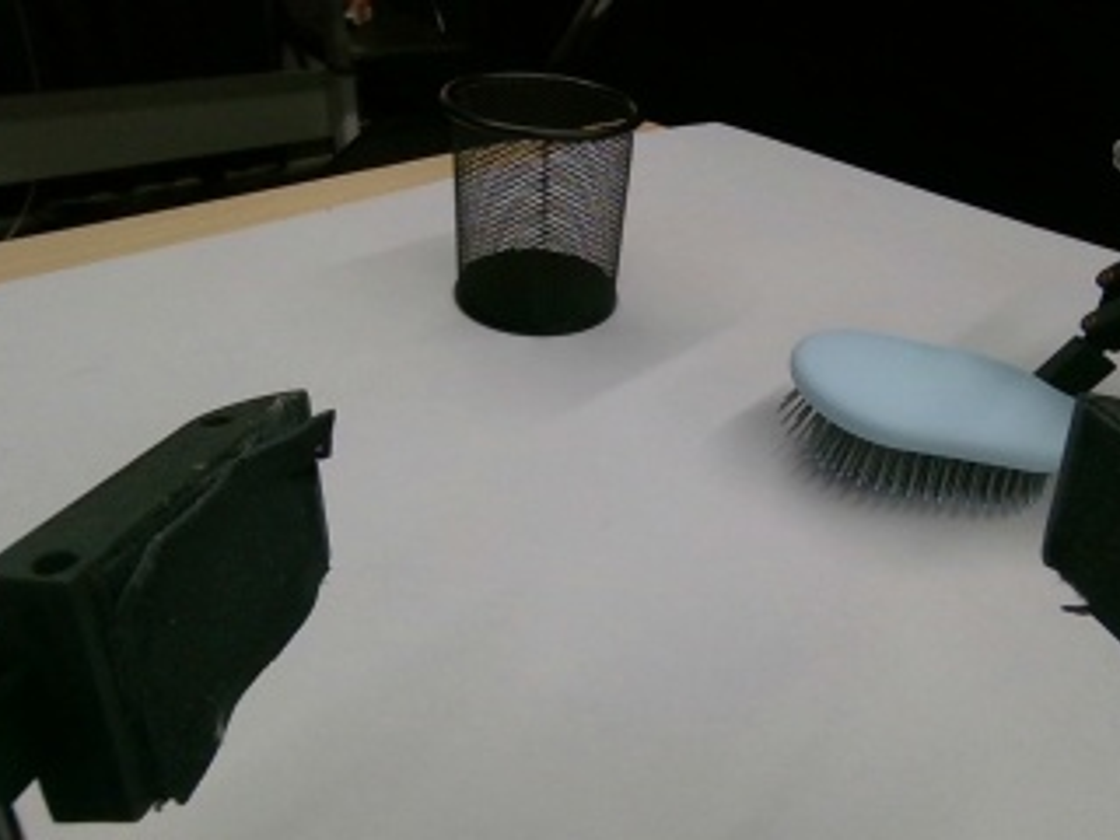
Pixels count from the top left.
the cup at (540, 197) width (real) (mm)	75
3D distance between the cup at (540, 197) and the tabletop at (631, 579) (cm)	16.8
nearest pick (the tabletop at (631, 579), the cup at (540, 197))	tabletop
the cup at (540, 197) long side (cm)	12.6
